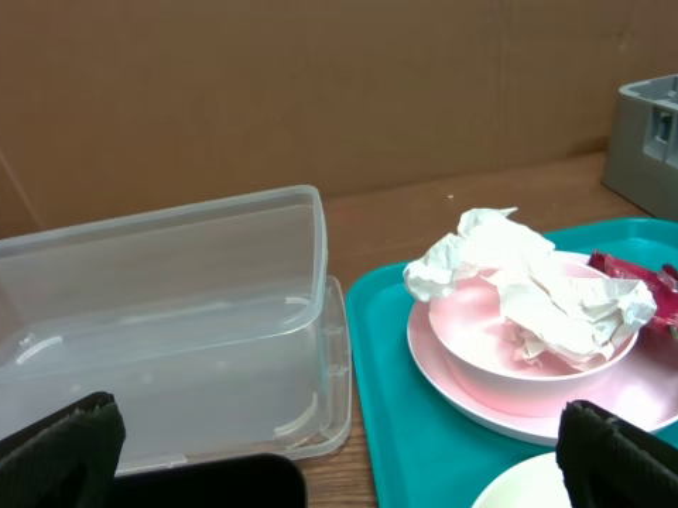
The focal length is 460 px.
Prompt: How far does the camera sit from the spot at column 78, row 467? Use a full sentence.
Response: In this image, the depth of the spot at column 78, row 467 is roughly 0.081 metres.

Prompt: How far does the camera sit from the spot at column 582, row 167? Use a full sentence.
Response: In this image, the depth of the spot at column 582, row 167 is roughly 0.568 metres.

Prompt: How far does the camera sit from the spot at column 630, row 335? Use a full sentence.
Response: In this image, the depth of the spot at column 630, row 335 is roughly 0.238 metres.

